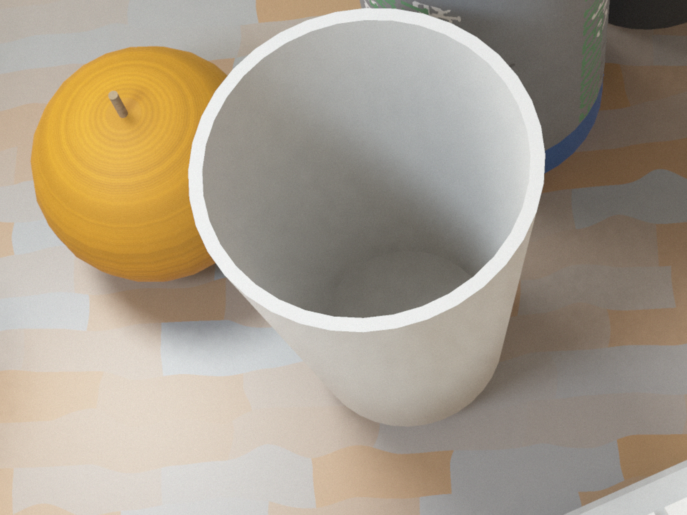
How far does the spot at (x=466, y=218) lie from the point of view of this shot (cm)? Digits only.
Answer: 39.4
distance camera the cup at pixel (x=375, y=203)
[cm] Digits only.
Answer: 40.2
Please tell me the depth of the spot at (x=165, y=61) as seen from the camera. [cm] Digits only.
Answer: 40.0
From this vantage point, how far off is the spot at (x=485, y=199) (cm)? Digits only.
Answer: 37.5
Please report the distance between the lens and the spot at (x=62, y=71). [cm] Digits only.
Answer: 46.8
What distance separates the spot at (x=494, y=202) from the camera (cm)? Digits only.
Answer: 37.0
